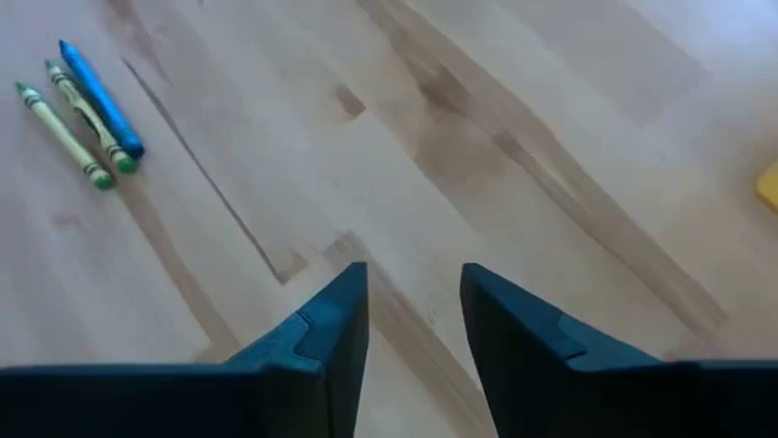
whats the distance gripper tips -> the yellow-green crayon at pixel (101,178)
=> Approximately 19 cm
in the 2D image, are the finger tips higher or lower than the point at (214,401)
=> Higher
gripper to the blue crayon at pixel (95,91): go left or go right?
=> Left
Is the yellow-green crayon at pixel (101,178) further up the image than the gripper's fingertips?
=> Yes
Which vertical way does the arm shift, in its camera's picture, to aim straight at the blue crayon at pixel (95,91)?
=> Up
